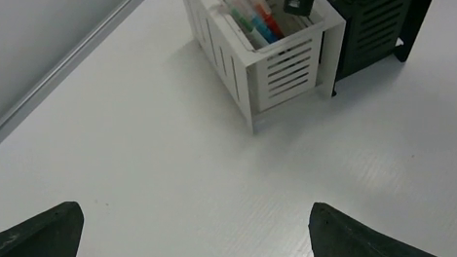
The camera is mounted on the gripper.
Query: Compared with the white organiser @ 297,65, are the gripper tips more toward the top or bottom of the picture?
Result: The gripper tips are closer to the bottom edge than the white organiser @ 297,65.
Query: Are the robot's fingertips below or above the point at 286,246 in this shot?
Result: In the shot, the robot's fingertips are above the point at 286,246.
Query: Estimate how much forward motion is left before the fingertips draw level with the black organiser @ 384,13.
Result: I'd say 28.8 centimetres.
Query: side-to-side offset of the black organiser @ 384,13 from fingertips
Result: That's 18.7 centimetres to the right.
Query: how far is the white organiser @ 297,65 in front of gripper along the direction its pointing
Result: Approx. 25.6 centimetres.
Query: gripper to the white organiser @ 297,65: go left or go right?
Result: Right, no doubt.
